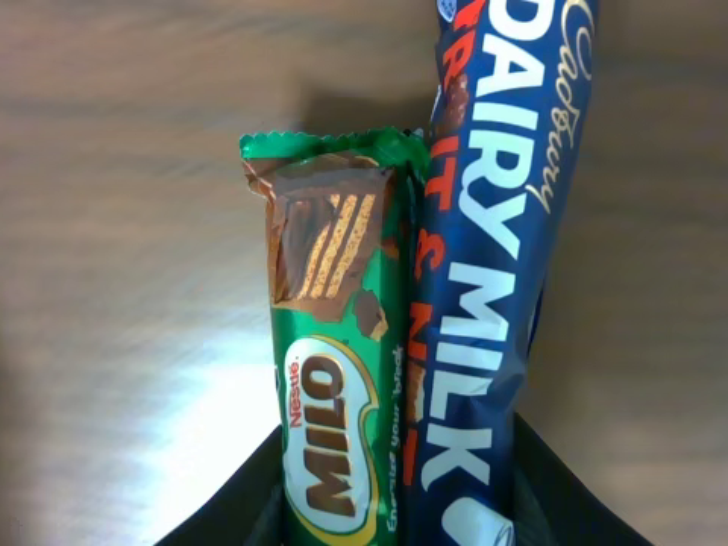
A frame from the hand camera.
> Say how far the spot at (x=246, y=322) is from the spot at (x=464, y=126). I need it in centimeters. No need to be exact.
7 cm
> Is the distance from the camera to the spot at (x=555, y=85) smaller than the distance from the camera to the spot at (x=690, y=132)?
Yes
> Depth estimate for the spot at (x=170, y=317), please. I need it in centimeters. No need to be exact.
12 cm
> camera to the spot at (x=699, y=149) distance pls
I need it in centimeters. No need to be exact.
9 cm
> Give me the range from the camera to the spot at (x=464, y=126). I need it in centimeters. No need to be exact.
7 cm
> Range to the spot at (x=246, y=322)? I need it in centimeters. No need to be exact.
12 cm
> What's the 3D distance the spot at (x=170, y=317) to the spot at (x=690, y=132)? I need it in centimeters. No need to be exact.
12 cm
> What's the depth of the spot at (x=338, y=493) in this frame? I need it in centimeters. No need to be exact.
7 cm
